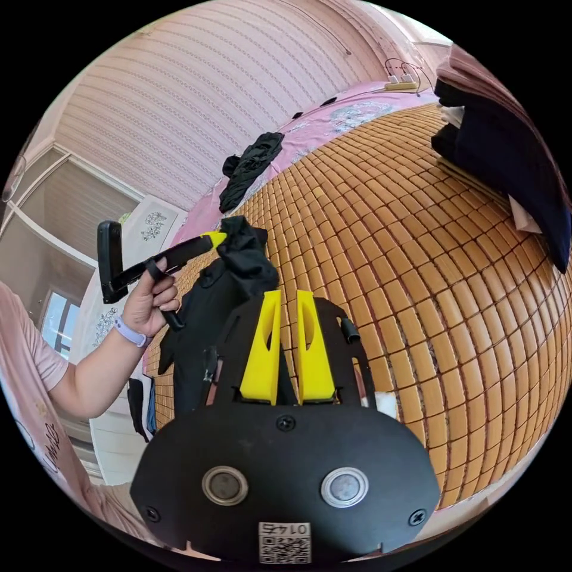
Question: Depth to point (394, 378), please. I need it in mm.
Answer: about 139 mm

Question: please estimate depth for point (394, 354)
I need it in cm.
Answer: about 14.9 cm

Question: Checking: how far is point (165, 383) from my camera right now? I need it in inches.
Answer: about 18.5 in

